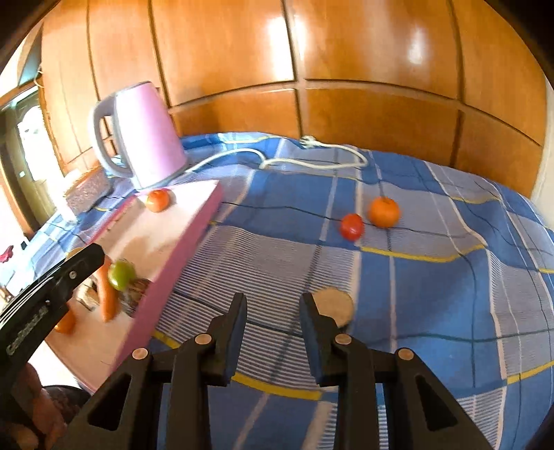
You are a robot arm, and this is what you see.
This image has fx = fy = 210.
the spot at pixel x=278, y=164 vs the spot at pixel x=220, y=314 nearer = The spot at pixel x=220, y=314
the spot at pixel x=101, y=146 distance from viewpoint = 28.0 cm
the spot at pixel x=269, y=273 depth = 20.1 cm
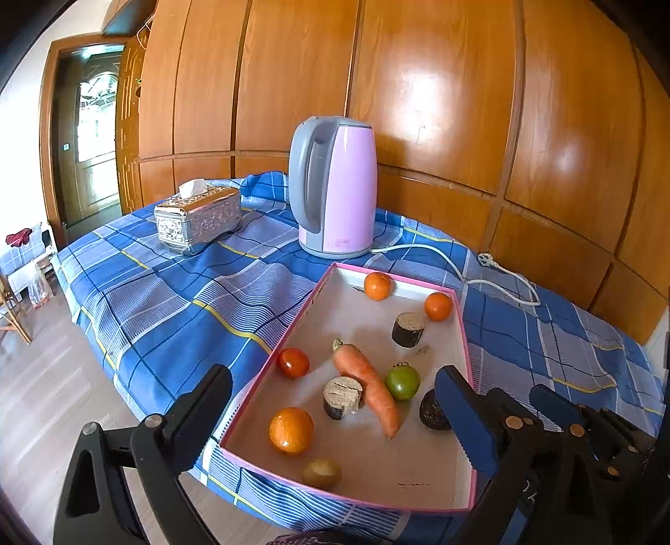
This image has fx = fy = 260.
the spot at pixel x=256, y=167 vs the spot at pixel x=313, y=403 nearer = The spot at pixel x=313, y=403
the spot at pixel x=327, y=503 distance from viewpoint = 14.5 cm
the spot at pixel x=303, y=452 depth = 17.6 cm
